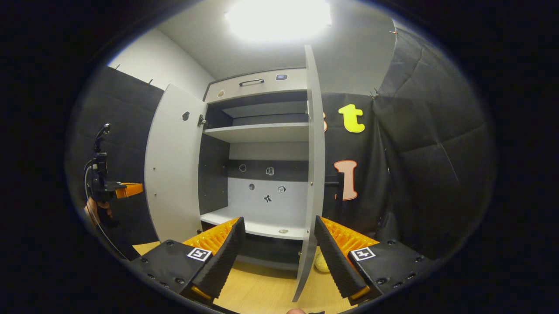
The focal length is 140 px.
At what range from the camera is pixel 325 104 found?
1050mm

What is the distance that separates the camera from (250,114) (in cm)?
70.8

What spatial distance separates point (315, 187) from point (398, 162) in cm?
78.8

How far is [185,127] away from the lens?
46.2 centimetres

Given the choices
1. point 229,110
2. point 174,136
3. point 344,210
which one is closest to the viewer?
point 174,136

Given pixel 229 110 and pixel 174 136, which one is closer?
pixel 174 136

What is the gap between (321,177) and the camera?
0.173 metres

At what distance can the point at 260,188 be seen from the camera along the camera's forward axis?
2.355 feet

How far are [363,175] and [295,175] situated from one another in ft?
1.839

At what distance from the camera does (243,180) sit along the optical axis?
744mm

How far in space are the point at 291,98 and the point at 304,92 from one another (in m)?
0.075

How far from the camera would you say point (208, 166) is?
1.930ft

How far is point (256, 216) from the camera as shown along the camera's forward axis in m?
0.653

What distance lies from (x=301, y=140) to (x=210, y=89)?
0.538m

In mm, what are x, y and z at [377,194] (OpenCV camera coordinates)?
(710, 280, 811)

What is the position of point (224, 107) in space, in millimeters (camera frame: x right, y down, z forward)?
(-270, -288, 596)

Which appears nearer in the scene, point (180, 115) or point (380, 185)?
point (180, 115)

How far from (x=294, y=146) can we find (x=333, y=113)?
1.939 ft

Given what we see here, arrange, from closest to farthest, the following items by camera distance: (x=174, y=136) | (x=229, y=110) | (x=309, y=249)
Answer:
(x=309, y=249) → (x=174, y=136) → (x=229, y=110)

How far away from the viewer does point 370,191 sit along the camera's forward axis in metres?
0.844

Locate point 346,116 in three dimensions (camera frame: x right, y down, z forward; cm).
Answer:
(53.6, -40.4, 98.6)

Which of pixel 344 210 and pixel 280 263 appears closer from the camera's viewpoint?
pixel 280 263

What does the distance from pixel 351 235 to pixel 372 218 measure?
102.1 cm
